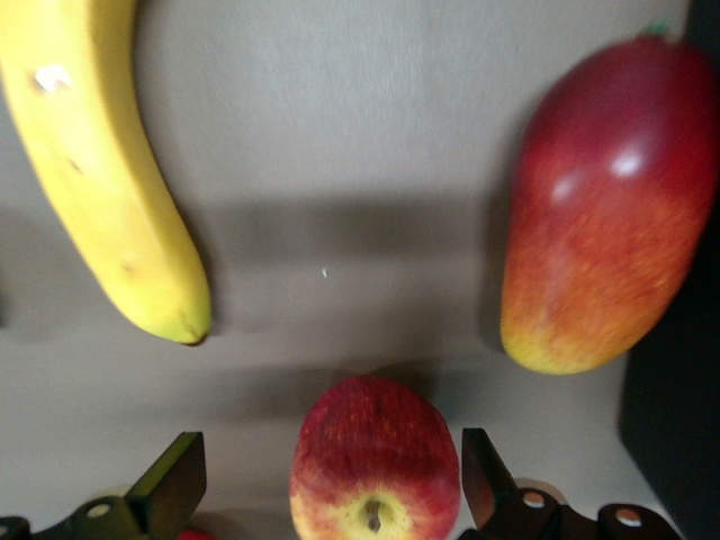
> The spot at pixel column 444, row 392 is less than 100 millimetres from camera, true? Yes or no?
no
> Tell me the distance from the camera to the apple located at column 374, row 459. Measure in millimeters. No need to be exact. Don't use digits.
one hundred fifty-five millimetres
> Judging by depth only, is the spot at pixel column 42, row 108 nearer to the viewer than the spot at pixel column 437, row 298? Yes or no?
yes
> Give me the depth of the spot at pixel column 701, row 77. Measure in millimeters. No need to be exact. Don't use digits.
one hundred twenty-six millimetres
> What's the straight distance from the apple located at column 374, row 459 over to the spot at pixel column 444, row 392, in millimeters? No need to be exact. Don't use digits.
sixty-seven millimetres
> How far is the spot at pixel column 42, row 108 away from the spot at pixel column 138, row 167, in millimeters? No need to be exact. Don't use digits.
thirty-two millimetres
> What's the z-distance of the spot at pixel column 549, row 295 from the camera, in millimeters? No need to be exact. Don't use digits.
one hundred fifty millimetres
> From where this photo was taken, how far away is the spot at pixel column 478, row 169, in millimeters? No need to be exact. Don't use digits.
one hundred seventy-nine millimetres
